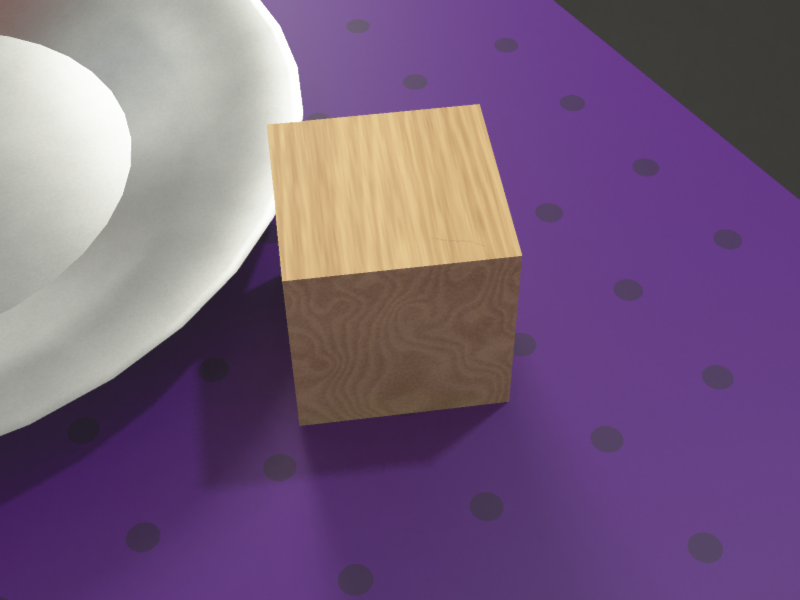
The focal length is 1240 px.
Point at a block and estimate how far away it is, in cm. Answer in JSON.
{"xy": [395, 263], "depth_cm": 27.3}
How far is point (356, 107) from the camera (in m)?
0.392
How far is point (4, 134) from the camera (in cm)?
37.9
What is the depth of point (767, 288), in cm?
33.9
